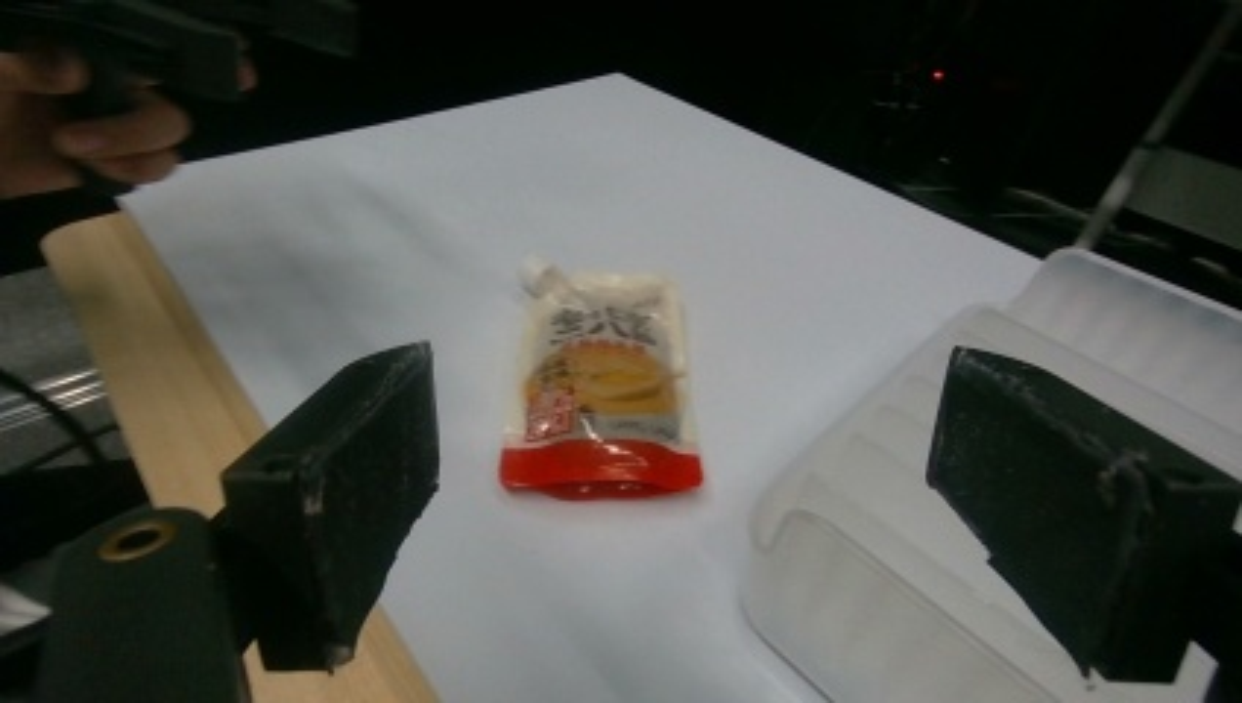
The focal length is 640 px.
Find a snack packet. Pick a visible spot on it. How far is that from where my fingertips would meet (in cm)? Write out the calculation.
Where the fingertips would meet: pixel (670, 388), depth ≈ 11.2 cm
Snack packet: pixel (601, 443), depth ≈ 28.3 cm
Forward = object depth - fingertip depth = 28.3 - 11.2 = 17.1 cm
Right of the fingertips ≈ -1.7 cm
Down from the fingertips ≈ 3.5 cm
Distance = √(forward² + right² + down²) = √(17.1² + (-1.7)² + 3.5²) = 17.5 cm
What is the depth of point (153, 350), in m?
0.363
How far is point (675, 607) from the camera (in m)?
0.248
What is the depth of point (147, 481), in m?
0.299
